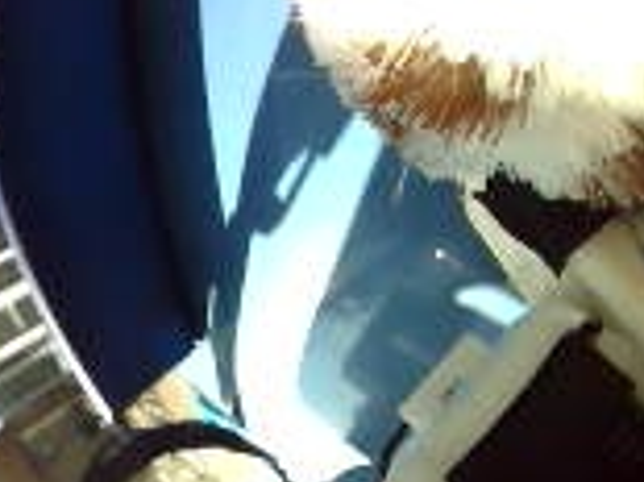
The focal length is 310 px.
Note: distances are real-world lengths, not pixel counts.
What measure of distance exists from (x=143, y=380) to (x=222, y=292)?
96 mm

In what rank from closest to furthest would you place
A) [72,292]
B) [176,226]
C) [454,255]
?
[454,255] → [72,292] → [176,226]

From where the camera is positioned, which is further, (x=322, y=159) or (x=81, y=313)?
(x=81, y=313)

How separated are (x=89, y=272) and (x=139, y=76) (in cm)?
12.3

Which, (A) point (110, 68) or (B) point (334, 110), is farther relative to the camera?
(A) point (110, 68)

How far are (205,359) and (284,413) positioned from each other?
3.79 inches

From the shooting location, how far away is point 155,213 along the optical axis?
0.673 ft

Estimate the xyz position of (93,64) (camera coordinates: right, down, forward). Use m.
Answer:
(-0.129, -0.105, 0.144)

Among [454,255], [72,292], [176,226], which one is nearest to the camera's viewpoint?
[454,255]

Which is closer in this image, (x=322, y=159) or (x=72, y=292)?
(x=322, y=159)

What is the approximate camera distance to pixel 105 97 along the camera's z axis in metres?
0.158

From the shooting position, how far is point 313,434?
202 mm

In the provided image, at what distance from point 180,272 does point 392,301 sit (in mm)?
170

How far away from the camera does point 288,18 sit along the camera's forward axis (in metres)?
0.104

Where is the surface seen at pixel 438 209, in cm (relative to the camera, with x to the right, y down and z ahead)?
(3.7, -1.1, 9.8)

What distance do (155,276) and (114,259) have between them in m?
0.036

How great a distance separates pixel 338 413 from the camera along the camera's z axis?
6.80 inches

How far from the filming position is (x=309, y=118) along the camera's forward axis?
0.115 metres

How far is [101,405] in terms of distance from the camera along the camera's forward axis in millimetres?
168

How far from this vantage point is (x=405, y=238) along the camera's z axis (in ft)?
0.356

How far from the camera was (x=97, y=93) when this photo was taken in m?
0.152

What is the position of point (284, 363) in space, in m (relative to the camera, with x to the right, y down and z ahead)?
(-0.024, 0.076, 0.186)

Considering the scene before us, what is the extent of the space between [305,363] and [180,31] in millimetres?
192
